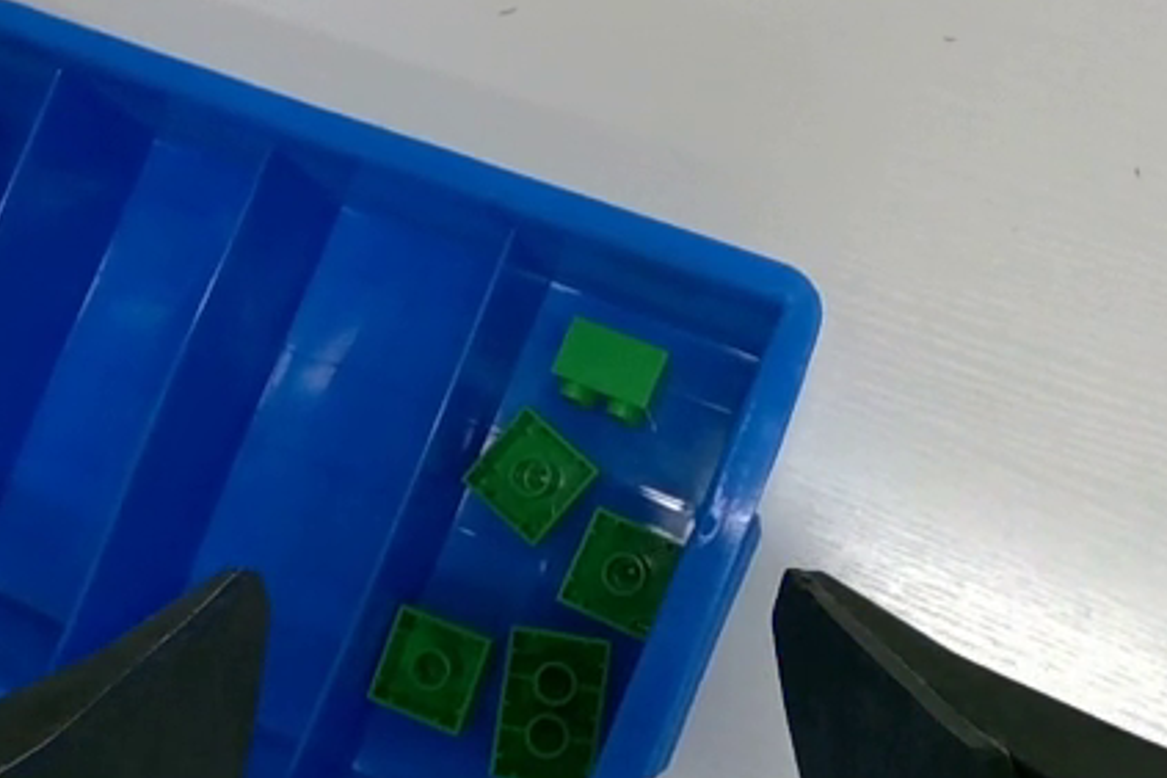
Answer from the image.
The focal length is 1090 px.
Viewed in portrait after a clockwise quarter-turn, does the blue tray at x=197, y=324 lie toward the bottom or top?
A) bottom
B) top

B) top

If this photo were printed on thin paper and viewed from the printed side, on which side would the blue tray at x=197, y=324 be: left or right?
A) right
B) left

B) left

